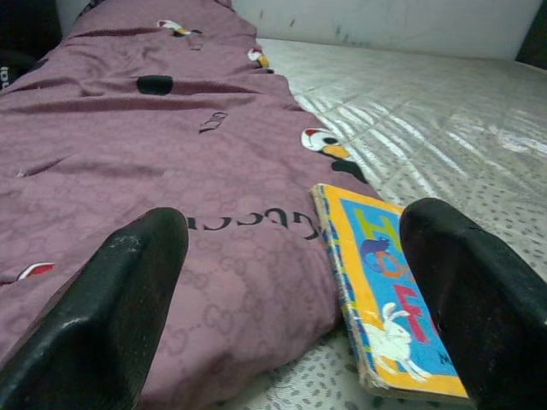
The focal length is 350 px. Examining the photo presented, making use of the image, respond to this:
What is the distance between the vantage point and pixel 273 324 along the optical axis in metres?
0.186

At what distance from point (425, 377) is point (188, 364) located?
0.124m

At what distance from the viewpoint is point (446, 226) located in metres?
0.080

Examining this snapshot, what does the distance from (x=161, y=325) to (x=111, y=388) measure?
0.88 inches

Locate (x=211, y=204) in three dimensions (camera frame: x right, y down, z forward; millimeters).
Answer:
(-49, 1, 265)

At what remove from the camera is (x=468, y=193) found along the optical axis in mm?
439

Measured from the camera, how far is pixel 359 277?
232 mm

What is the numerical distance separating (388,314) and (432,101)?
2.369ft

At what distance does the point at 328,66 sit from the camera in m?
0.992

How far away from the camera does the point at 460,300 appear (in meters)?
0.073

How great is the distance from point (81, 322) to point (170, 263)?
0.116ft

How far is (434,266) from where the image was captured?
0.274ft

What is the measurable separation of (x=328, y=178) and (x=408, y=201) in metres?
0.102

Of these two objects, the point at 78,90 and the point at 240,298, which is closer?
the point at 240,298

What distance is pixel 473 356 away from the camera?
0.070 metres

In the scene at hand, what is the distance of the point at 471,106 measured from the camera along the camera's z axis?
805 mm

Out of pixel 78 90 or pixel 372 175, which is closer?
pixel 372 175

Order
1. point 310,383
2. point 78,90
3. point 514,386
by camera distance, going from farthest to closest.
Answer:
point 78,90
point 310,383
point 514,386

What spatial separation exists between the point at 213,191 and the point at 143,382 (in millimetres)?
222

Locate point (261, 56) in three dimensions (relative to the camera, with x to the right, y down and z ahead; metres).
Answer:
(-0.033, -0.339, 0.801)

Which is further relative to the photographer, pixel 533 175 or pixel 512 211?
pixel 533 175

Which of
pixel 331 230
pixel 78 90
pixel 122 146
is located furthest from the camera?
pixel 78 90

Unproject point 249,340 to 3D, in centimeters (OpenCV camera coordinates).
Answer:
(-1.3, 6.7, 17.1)
